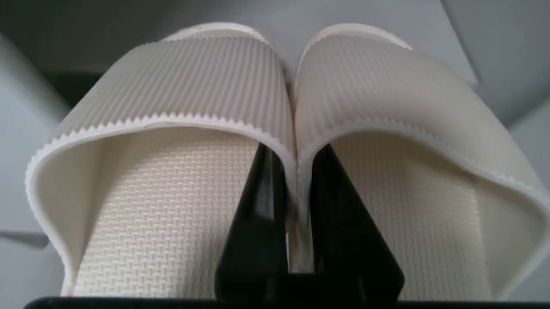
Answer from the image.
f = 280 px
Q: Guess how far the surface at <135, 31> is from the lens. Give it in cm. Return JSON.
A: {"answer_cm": 21.7}
